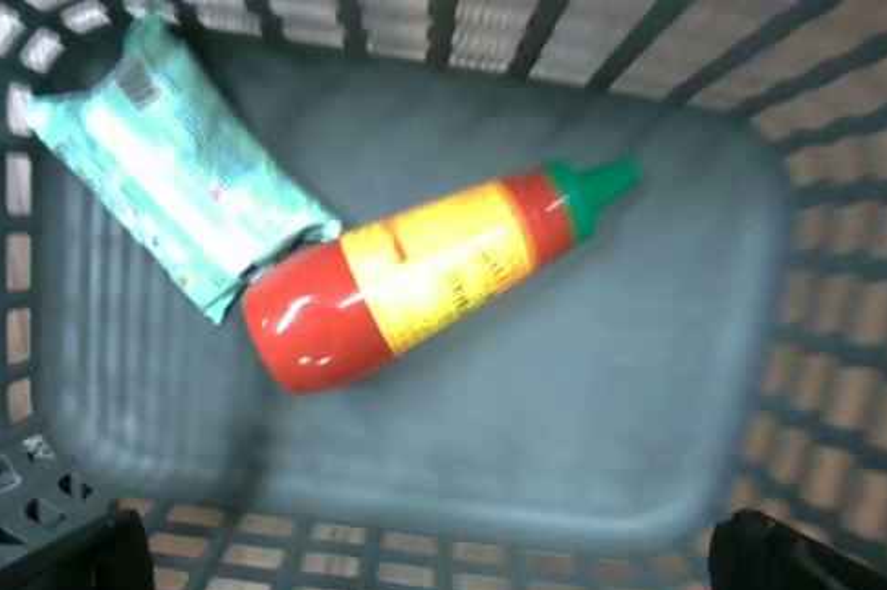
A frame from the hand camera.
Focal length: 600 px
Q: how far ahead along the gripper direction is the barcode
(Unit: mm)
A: 199
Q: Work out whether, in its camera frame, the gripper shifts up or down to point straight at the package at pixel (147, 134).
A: up
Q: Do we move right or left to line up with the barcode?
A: left
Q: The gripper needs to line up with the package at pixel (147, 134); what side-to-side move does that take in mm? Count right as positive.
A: -124
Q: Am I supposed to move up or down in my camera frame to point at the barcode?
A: up
